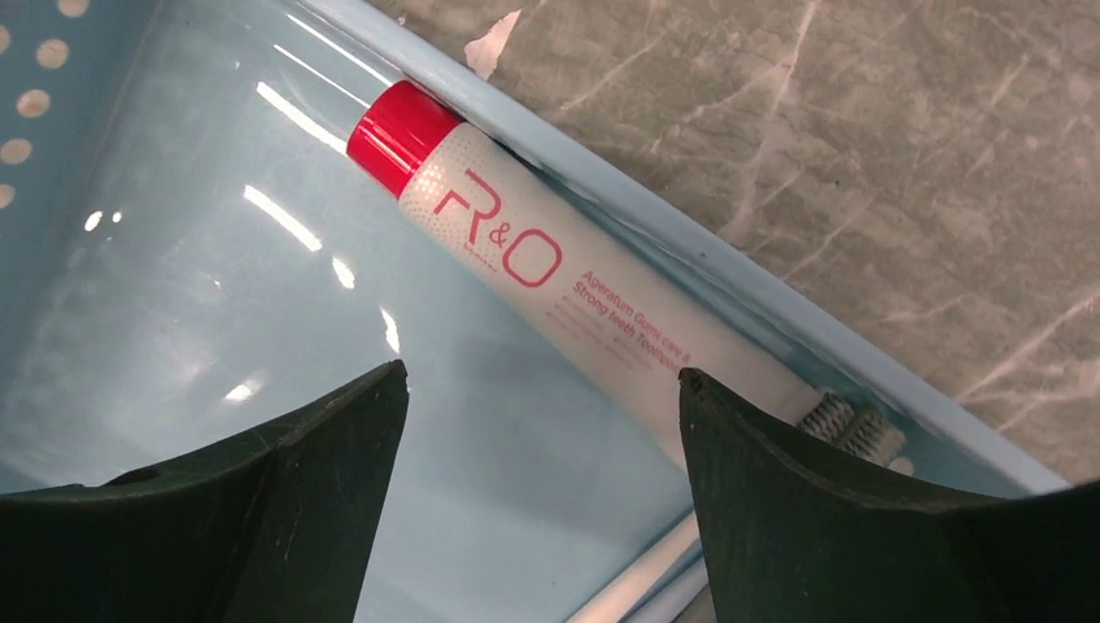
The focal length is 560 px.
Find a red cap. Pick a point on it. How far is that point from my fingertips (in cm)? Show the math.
Where the fingertips would meet: at (538, 379), depth ≈ 14.9 cm
Red cap: at (406, 123), depth ≈ 14.5 cm
Ahead = object depth − fingertip depth = 14.5 − 14.9 = -0.4 cm
Right of the fingertips ≈ -3.4 cm
Down from the fingertips ≈ -6.6 cm
Straight-line distance = √(ahead² + right² + down²) = √((-0.4)² + (-3.4)² + (-6.6)²) = 7.4 cm
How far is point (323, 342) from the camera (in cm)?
18.8
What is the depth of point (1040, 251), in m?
0.182
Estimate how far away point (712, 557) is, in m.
0.116
